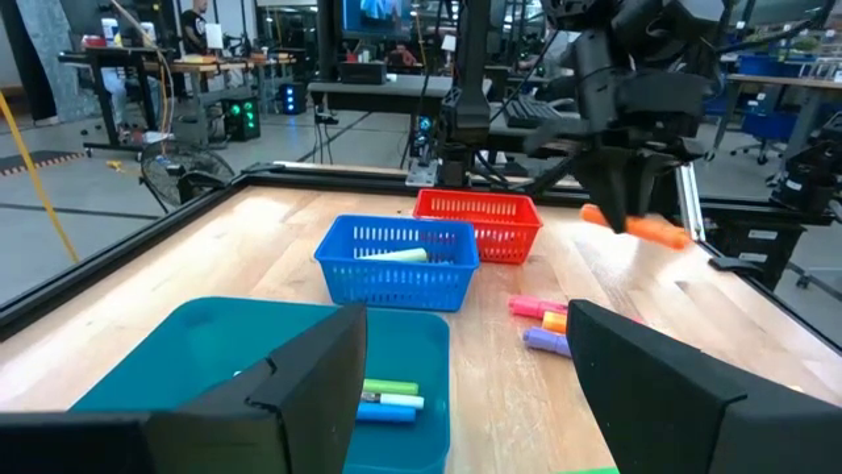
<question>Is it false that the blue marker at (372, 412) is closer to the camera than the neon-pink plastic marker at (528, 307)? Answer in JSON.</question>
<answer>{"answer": "no"}</answer>
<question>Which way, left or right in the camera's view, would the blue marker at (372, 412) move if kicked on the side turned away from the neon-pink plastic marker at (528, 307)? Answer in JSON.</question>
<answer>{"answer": "right"}</answer>
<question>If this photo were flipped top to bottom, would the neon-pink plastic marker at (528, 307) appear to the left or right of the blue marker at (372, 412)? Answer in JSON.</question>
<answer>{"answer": "right"}</answer>
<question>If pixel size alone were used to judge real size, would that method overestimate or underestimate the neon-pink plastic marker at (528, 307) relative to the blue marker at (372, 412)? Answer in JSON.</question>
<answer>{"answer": "underestimate"}</answer>
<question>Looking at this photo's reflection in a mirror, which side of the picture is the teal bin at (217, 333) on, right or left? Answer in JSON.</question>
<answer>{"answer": "right"}</answer>
